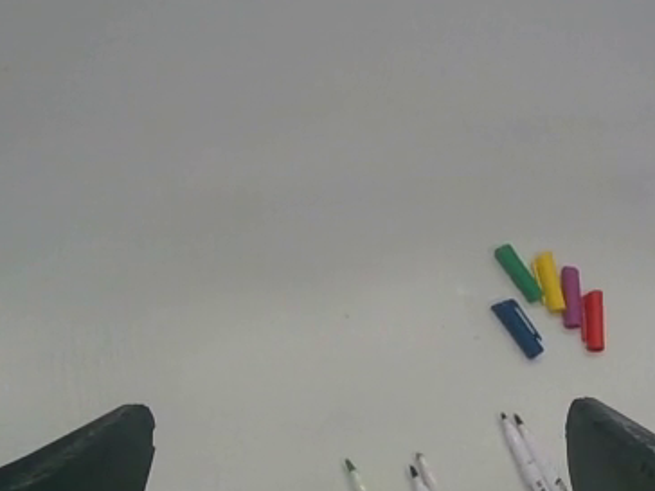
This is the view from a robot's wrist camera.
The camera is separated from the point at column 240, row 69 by 0.473 meters.
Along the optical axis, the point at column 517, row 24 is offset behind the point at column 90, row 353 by 0.198 meters.
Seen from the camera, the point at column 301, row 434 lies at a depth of 0.372 meters.
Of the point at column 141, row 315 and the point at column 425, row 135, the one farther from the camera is the point at column 425, row 135.
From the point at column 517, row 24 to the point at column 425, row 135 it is 0.154 meters.
